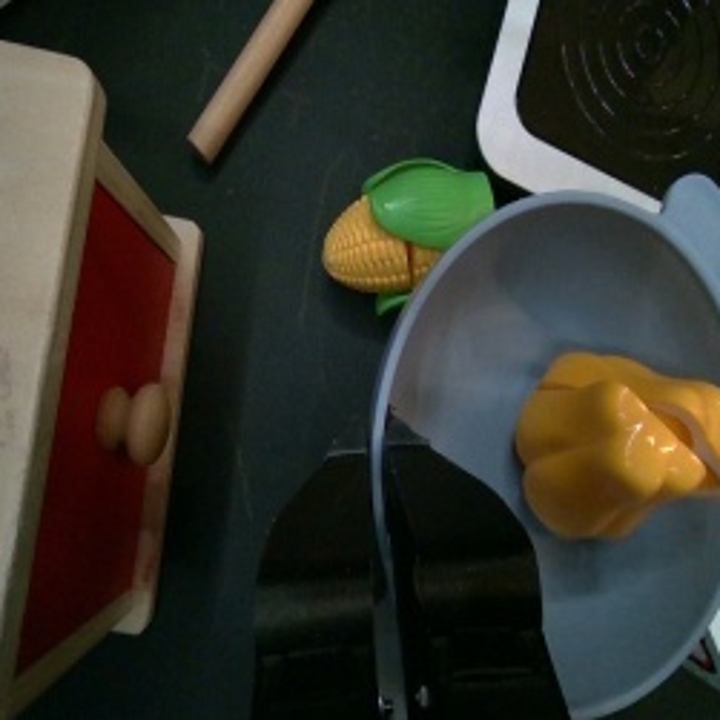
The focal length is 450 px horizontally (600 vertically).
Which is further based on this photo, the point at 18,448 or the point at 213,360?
the point at 213,360

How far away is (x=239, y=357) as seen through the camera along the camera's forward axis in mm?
223

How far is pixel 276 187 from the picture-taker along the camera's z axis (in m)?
0.233

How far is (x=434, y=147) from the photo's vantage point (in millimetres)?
233

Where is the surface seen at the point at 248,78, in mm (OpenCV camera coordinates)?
(-55, -104, 221)

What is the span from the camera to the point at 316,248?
0.228 metres

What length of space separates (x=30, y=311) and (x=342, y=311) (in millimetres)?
134

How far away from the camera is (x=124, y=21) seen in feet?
0.768

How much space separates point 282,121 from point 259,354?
0.092 metres

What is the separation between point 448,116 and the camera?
23.5cm

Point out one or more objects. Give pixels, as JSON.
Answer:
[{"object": "grey-blue bowl", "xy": [486, 385]}]

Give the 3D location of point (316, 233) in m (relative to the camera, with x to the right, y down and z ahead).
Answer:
(-0.022, -0.048, 0.230)

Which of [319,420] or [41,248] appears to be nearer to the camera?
[41,248]

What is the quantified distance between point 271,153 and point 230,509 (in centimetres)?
13.6

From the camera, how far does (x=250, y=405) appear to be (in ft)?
0.725

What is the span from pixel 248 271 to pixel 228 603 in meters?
0.121

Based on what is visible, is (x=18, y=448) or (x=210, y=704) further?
(x=210, y=704)

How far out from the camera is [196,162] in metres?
0.229
